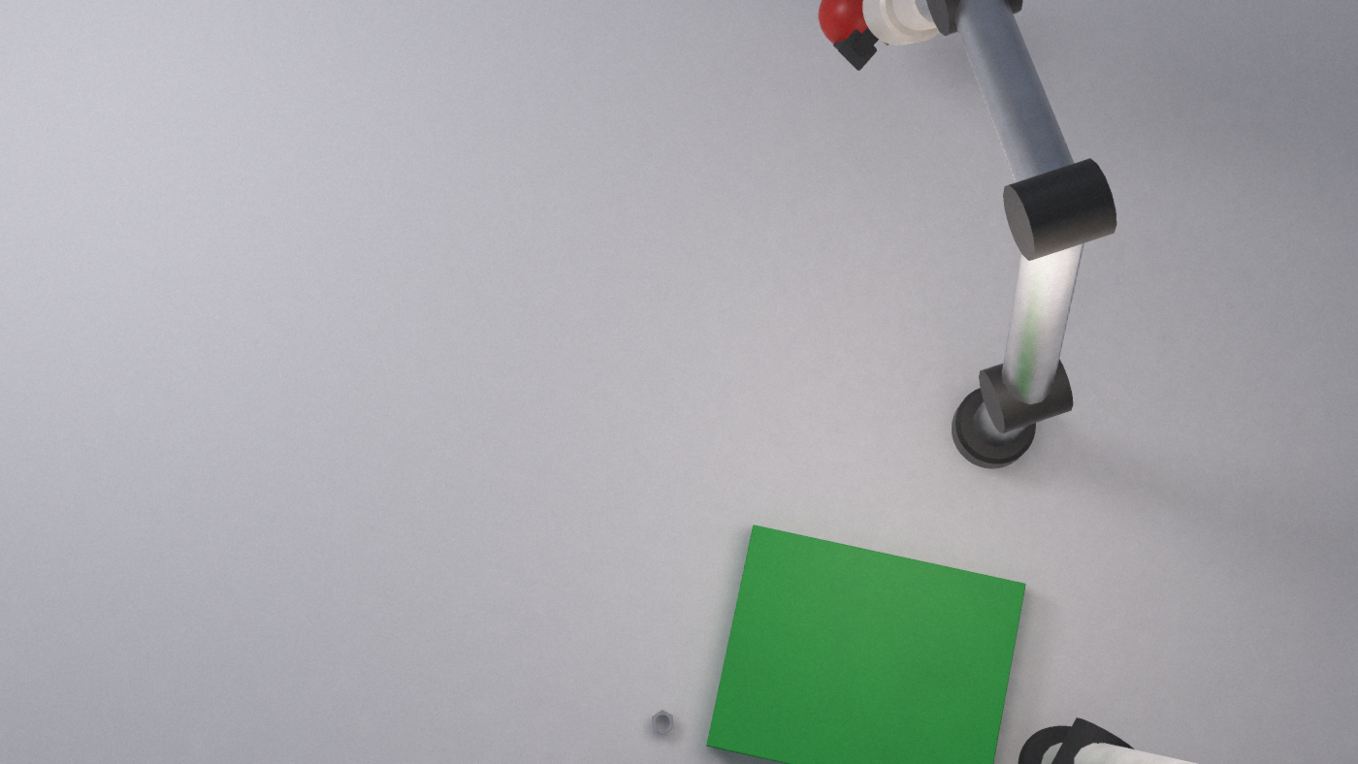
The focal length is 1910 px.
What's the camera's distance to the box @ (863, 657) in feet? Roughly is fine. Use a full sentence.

From the lens, the box @ (863, 657) is about 6 feet away.

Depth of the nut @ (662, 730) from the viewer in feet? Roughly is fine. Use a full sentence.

From where the picture was taken, the nut @ (662, 730) is about 6 feet away.

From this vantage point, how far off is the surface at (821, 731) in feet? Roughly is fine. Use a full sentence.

The distance between the lens and the surface at (821, 731) is 6 feet.

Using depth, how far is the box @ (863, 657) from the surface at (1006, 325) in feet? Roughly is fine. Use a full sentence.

Between the box @ (863, 657) and the surface at (1006, 325), the distance is 1 foot.

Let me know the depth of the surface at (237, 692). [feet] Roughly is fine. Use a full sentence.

The depth of the surface at (237, 692) is 6 feet.

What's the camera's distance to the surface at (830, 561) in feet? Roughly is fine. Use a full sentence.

The distance from the camera to the surface at (830, 561) is 6 feet.

